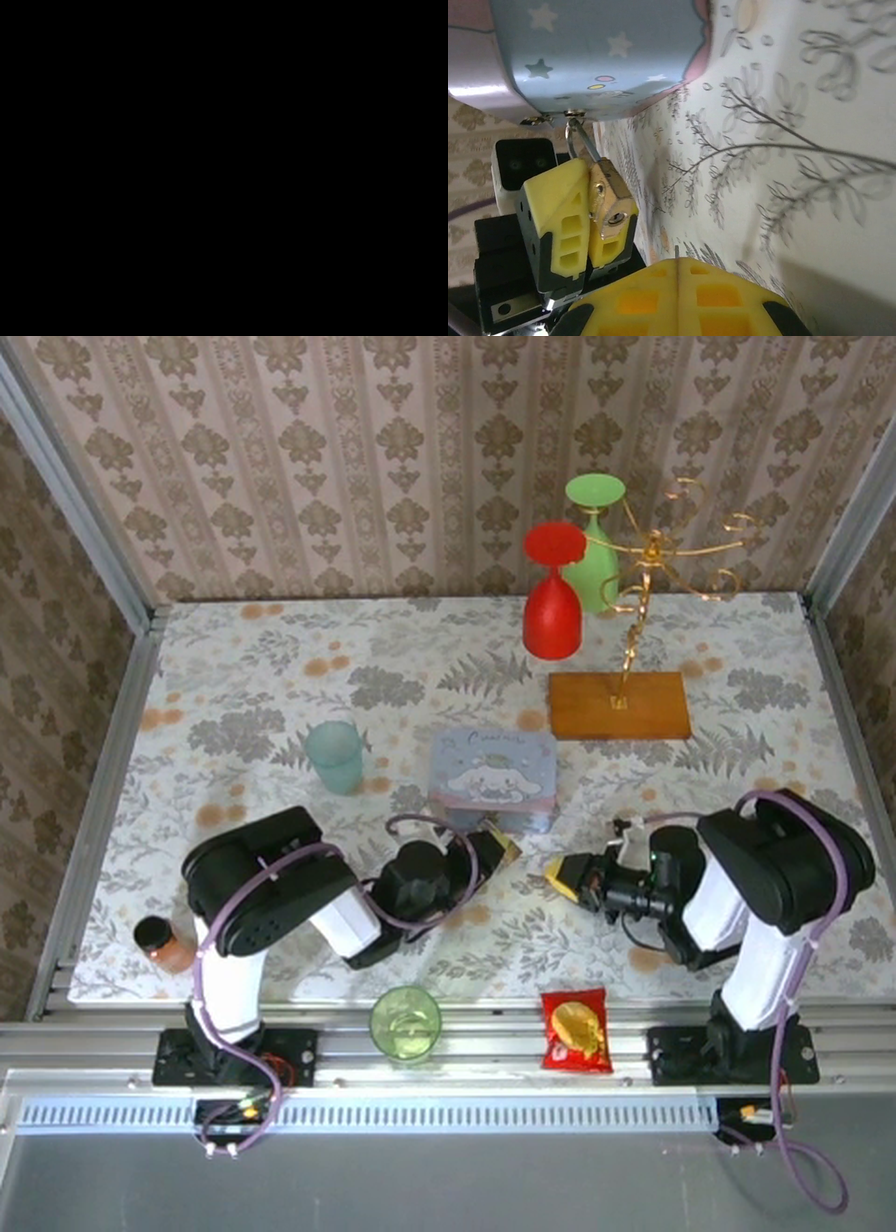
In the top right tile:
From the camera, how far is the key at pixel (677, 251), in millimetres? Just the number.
155

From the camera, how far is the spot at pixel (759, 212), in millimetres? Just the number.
76

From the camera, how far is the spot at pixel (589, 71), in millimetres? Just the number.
84

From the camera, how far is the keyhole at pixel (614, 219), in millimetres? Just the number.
127

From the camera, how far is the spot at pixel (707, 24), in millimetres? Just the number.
85

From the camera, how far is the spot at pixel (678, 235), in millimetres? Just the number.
152

